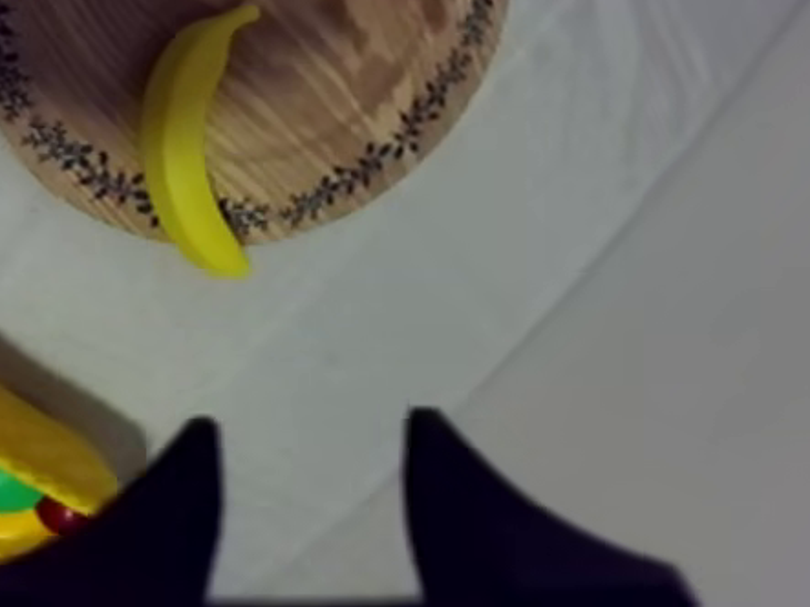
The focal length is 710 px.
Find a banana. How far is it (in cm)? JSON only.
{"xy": [187, 72], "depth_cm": 31.6}
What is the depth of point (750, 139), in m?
0.51
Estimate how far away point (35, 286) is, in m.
0.37
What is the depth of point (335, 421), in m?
0.52
